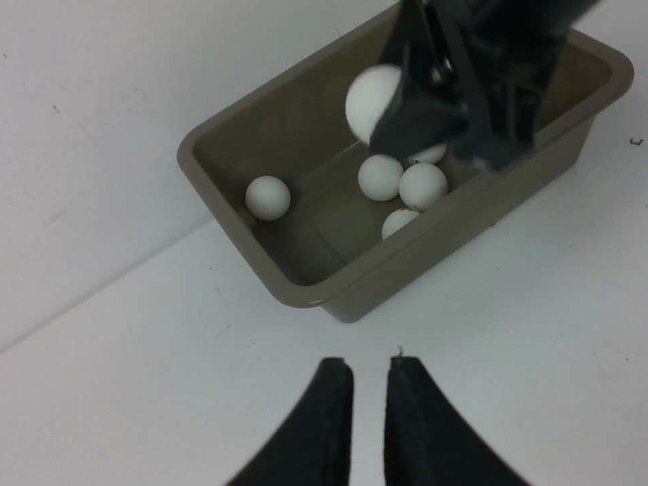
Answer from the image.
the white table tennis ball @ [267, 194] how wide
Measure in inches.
My estimate is 1.5 in.
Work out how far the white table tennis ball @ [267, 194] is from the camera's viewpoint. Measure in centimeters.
It's 52.7 cm away.
